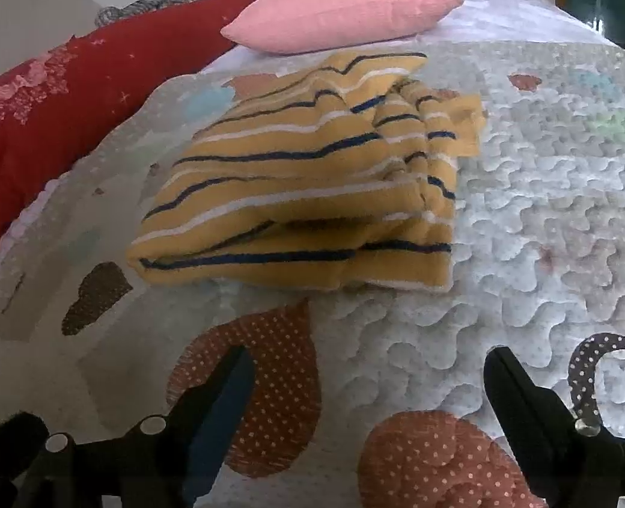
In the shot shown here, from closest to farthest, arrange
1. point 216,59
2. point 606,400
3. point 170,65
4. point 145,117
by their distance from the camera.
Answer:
1. point 606,400
2. point 145,117
3. point 170,65
4. point 216,59

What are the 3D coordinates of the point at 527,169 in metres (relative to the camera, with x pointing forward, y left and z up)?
(0.244, -0.163, 0.066)

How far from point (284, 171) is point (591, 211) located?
204 mm

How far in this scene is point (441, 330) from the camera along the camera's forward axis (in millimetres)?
174

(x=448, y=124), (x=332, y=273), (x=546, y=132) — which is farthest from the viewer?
(x=546, y=132)

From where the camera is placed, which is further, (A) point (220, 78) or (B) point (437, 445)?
(A) point (220, 78)

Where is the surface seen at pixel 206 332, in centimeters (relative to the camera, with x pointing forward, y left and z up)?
(21.1, 6.4, -4.6)

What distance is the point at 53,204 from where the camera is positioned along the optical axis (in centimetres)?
44.2

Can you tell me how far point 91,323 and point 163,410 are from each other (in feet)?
0.382

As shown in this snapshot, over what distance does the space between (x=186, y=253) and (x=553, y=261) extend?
22.2 cm

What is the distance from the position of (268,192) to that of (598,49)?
60.3cm

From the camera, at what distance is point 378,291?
20.2 centimetres

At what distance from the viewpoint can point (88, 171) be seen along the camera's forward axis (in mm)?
481

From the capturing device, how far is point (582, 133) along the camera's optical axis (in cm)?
26.1

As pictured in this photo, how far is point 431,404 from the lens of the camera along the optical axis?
0.489 ft

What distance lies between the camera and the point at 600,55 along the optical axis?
38.6 cm

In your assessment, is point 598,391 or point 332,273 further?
point 332,273

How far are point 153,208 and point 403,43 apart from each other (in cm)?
50.8

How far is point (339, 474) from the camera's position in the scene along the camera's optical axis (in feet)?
0.447

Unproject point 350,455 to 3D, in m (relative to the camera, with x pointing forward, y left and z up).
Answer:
(0.141, -0.013, -0.086)

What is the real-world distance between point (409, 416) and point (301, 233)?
109 millimetres

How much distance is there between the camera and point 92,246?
0.332m
